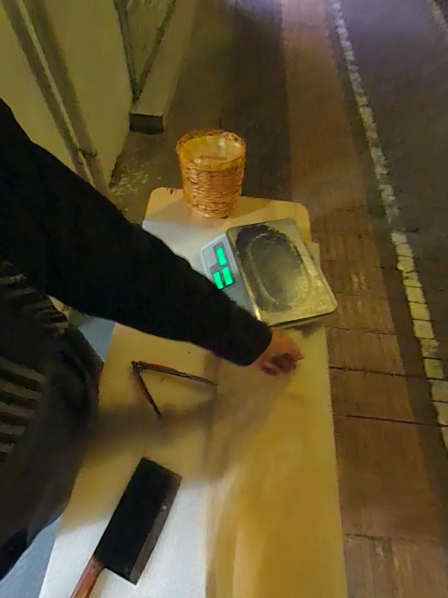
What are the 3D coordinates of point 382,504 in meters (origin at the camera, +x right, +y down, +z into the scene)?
(0.755, 0.975, 1.376)

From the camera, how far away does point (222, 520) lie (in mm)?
615

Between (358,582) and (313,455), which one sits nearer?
(313,455)

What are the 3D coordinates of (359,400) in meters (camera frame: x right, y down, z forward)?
(0.741, 0.556, 1.586)

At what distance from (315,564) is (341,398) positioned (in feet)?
3.508

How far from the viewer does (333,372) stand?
5.535 ft

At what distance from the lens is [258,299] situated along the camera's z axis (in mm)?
777

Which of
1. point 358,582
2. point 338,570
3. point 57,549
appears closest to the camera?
point 57,549

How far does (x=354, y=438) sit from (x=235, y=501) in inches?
48.36

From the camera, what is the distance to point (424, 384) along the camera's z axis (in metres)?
1.532

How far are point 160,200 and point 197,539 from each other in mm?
1038

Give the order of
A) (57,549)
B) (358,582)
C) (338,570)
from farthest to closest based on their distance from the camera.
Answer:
1. (358,582)
2. (338,570)
3. (57,549)

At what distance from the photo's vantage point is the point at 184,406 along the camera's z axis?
2.351ft

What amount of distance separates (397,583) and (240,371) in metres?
1.350

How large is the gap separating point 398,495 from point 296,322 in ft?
4.032

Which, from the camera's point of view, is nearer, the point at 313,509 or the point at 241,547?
the point at 241,547

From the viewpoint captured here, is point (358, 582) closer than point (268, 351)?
No

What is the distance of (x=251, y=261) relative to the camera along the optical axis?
81.8 centimetres

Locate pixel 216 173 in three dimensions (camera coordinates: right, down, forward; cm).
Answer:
(-2.1, -36.1, 82.3)

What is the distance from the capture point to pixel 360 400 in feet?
5.207

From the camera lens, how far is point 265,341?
53.1 centimetres

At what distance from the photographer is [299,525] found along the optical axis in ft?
2.142

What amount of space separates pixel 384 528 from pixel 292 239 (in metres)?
1.410
